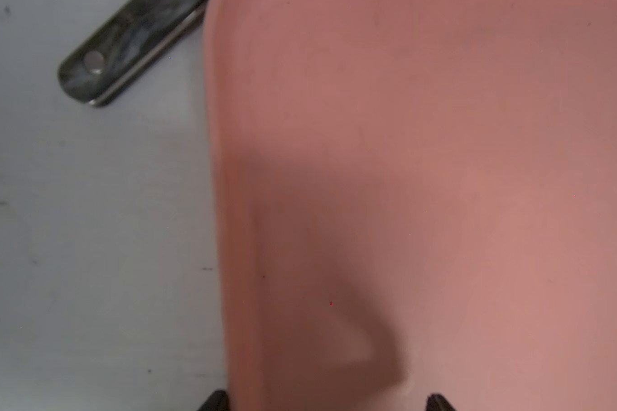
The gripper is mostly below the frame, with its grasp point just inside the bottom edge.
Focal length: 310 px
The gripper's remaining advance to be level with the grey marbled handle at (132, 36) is 0.04 meters.
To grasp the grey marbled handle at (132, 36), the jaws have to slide left.
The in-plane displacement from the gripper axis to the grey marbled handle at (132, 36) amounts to 0.06 meters left and 0.10 meters up.
